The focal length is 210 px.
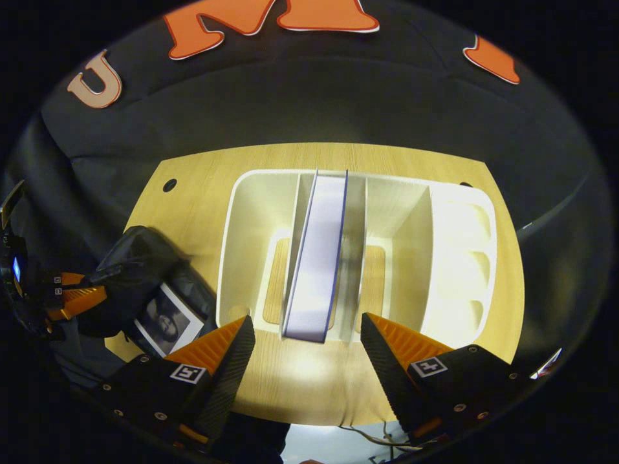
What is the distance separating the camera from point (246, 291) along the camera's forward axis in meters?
0.310

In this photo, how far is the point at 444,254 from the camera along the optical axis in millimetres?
205

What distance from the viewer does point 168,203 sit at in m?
0.502

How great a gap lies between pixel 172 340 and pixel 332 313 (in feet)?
1.075

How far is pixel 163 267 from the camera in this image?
13.04 inches

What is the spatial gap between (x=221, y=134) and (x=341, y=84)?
1.161ft

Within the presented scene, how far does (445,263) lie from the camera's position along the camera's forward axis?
0.666 ft

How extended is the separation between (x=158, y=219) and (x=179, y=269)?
0.229 m

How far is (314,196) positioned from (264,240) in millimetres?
226

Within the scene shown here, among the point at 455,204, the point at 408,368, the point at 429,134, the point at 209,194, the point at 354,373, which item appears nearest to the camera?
the point at 408,368

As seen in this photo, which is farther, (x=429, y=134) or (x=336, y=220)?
(x=429, y=134)

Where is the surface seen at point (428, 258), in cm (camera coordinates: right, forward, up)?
(13.9, 21.2, -3.3)

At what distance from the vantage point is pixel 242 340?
109mm

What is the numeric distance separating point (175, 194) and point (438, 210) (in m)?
0.632

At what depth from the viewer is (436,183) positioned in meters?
0.215

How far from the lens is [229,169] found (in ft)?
1.701

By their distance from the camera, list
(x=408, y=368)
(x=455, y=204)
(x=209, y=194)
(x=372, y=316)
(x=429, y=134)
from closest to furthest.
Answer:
(x=408, y=368)
(x=372, y=316)
(x=455, y=204)
(x=429, y=134)
(x=209, y=194)

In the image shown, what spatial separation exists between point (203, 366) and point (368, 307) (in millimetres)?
304

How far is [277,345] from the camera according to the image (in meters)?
0.304

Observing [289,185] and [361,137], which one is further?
[361,137]

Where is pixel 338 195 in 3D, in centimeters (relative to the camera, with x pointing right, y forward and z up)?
(2.4, 16.9, 3.5)

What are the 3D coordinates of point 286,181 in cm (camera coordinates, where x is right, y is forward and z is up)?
(-2.9, 25.8, 7.4)
